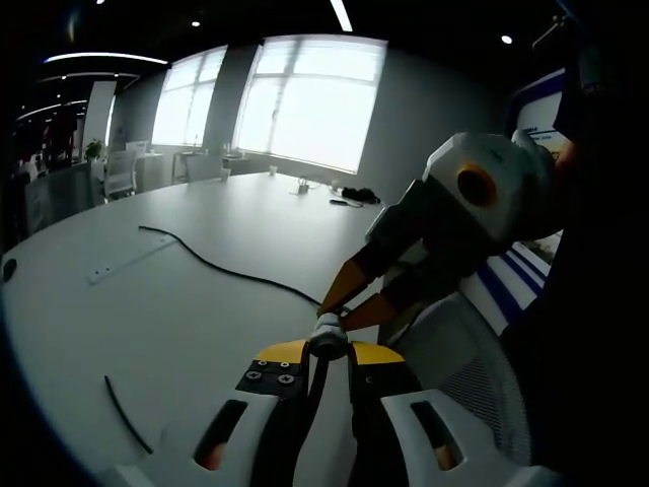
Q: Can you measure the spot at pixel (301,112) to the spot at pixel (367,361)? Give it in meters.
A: 2.89
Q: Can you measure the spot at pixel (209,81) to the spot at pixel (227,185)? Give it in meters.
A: 3.19
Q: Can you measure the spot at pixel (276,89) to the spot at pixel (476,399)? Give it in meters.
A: 3.31
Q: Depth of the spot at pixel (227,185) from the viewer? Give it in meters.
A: 1.22
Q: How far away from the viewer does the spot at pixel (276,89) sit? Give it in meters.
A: 2.34
